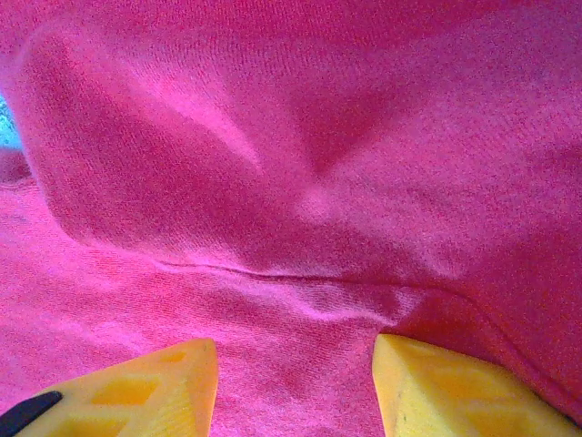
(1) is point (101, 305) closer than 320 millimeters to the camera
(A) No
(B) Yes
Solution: B
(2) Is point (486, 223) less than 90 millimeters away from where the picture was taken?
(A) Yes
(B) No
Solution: A
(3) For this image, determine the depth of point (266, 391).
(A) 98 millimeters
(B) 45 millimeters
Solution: A
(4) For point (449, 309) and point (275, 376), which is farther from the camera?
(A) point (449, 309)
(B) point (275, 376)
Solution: B
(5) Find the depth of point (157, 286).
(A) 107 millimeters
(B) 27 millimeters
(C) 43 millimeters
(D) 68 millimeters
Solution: A
